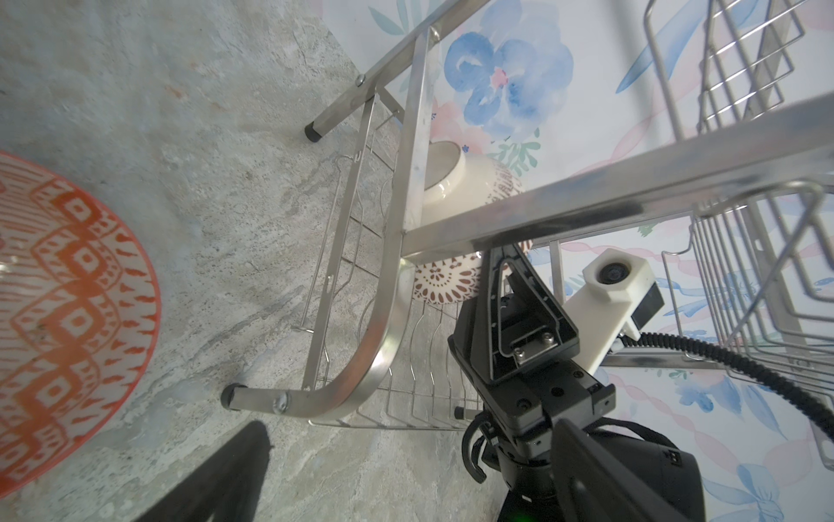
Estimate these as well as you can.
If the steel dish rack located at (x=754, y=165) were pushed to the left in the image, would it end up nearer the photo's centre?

Yes

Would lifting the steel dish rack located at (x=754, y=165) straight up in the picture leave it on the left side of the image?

No

